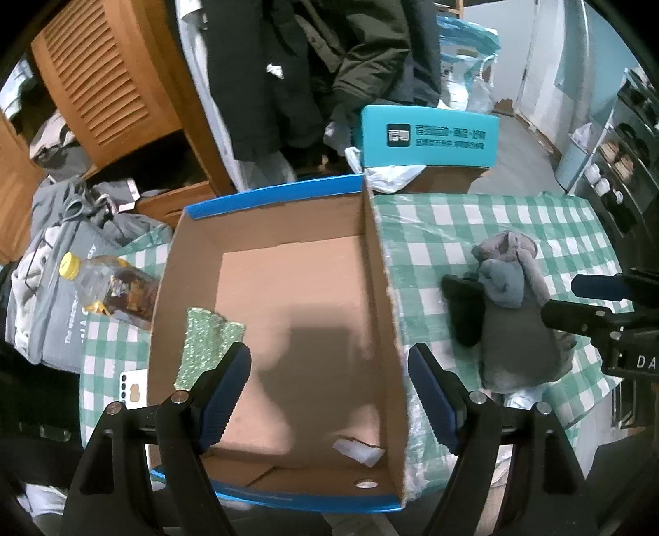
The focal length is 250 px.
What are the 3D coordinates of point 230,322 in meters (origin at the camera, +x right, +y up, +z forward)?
(-0.127, -0.058, 0.308)

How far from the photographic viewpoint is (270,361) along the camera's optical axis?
28.9 cm

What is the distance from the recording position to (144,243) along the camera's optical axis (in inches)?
18.70

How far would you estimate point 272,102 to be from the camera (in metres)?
0.433

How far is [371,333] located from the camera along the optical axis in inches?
11.42

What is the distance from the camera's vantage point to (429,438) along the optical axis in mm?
220

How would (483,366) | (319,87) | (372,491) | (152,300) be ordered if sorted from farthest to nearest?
(319,87) → (152,300) → (483,366) → (372,491)

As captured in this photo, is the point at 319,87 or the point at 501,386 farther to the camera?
the point at 319,87

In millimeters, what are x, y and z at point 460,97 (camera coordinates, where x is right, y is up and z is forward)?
(303, 413, 408)

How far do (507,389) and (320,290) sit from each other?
0.258m

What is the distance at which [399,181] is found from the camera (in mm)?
494

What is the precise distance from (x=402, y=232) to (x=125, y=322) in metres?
0.400

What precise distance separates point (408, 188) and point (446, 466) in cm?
56.3

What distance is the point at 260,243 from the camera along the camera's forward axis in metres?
0.349

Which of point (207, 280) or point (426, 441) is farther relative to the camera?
point (207, 280)

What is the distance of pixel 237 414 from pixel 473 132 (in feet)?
2.236

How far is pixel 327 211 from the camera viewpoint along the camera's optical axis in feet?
0.970

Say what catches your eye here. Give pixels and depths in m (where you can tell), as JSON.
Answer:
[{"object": "plastic bottle", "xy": [107, 284]}, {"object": "open cardboard box", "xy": [288, 288], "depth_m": 0.329}, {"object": "white scrap", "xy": [358, 449], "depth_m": 0.221}, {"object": "phone", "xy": [134, 390], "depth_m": 0.278}, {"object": "green sparkly cloth", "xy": [207, 351], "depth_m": 0.260}]
